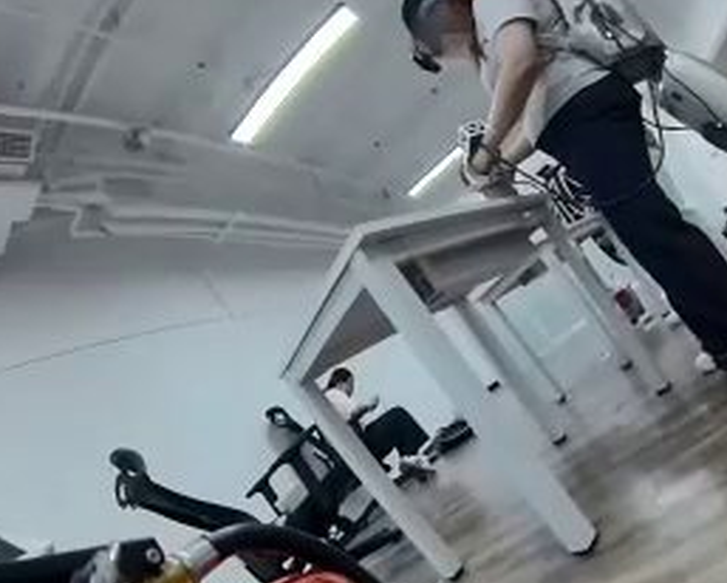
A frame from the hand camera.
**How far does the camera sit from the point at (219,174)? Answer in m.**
4.45 m.

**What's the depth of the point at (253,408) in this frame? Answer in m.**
3.37 m.

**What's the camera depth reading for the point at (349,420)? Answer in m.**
3.11 m.

